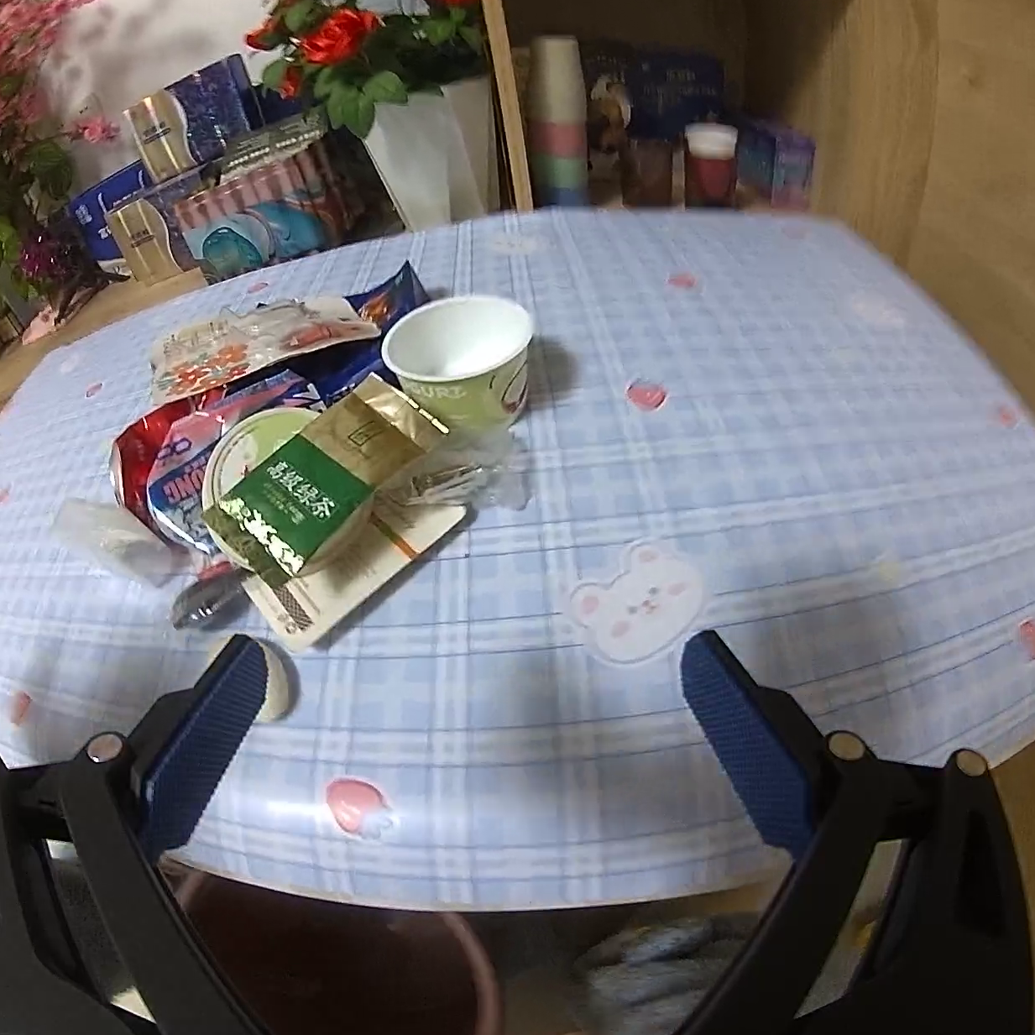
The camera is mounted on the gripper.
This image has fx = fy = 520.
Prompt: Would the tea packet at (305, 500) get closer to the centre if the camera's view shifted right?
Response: No

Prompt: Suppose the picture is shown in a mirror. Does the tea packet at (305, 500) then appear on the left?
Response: No

